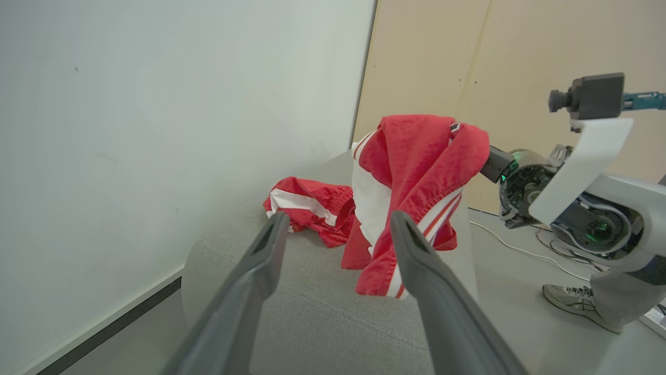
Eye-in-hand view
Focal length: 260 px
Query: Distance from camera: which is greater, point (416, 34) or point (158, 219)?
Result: point (416, 34)
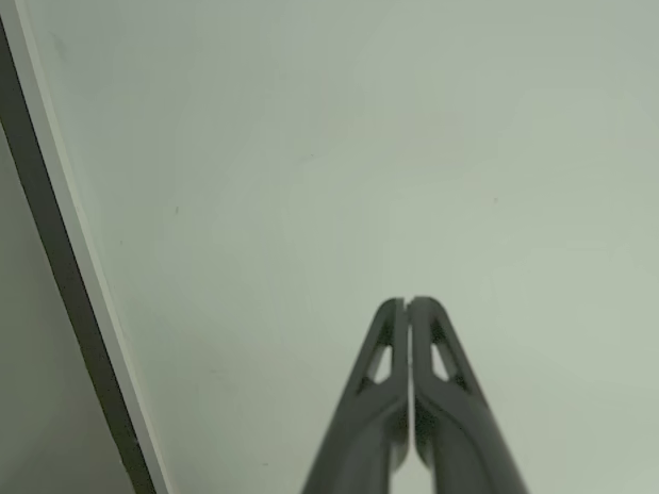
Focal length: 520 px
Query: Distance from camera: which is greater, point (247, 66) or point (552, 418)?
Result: point (552, 418)
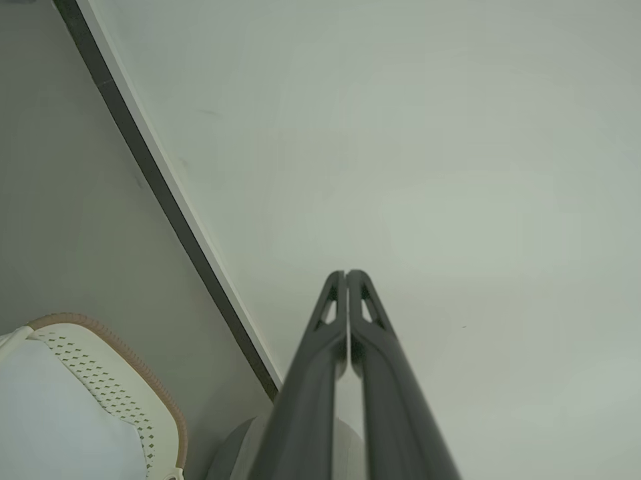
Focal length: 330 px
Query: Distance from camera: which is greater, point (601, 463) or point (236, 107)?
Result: point (601, 463)
